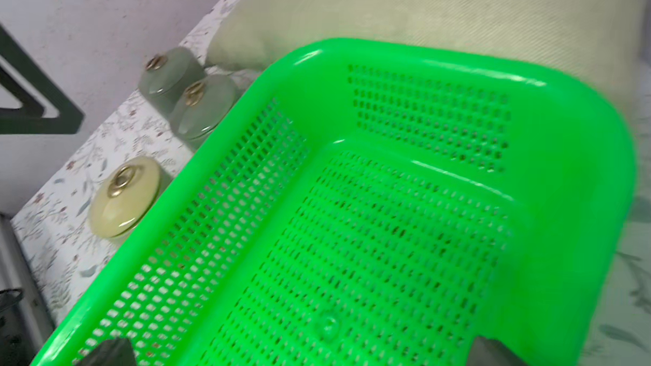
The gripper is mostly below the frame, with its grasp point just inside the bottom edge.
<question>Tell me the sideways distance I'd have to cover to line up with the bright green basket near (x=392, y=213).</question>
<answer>3.1 inches to the right</answer>
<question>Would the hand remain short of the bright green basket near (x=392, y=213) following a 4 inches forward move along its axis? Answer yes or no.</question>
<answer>Yes</answer>
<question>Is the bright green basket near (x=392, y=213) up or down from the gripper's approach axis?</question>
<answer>Down</answer>
